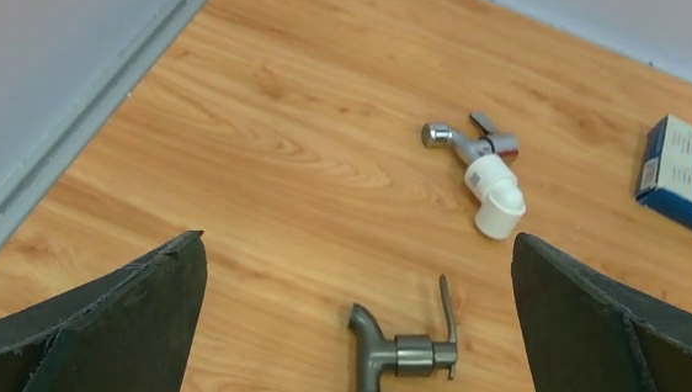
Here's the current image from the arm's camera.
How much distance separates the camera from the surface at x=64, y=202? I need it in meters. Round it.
Looks like 0.40 meters.
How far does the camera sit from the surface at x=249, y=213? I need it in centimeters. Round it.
Roughly 43 centimeters from the viewpoint.
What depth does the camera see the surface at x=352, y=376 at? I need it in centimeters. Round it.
It's roughly 38 centimeters from the lens.
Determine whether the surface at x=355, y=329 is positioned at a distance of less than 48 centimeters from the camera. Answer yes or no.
Yes
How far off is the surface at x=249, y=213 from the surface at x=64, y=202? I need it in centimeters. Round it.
They're about 14 centimeters apart.
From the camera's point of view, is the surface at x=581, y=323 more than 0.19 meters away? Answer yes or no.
No
